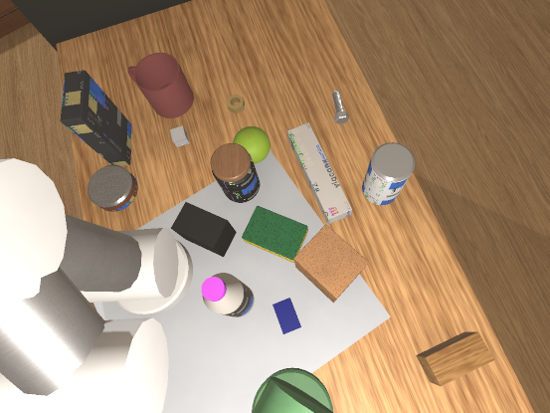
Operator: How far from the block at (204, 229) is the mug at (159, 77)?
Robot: 14.4 inches
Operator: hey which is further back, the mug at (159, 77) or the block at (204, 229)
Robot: The mug
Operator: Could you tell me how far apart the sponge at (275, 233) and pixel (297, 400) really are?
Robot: 12.1 inches
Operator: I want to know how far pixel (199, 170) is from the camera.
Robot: 29.1 inches
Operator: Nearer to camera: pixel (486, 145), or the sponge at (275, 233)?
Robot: The sponge at (275, 233)
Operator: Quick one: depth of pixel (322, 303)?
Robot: 25.2 inches
